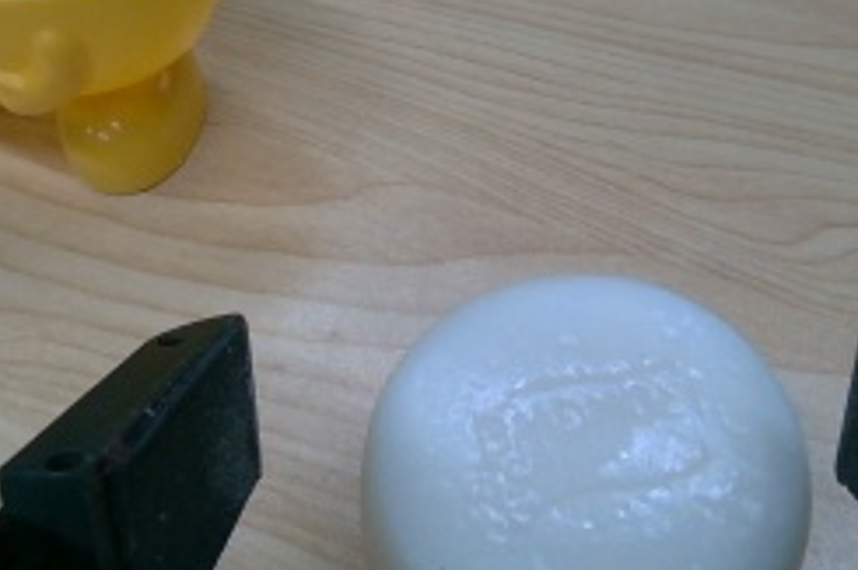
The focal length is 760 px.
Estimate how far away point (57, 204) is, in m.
0.18
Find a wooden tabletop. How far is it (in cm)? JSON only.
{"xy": [828, 124], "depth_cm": 18.8}
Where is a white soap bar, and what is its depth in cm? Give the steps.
Position in the image: (586, 491)
Opposite edges: (365, 500), (807, 500)
Span in pixels = 807 - 365 = 442 px
Real span ≈ 6.0 cm
Distance from the camera = focal length · real span / span in pixels = 760 · 6.0 / 442 = 10.3 cm
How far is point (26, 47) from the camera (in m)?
0.14
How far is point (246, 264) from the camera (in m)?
0.17
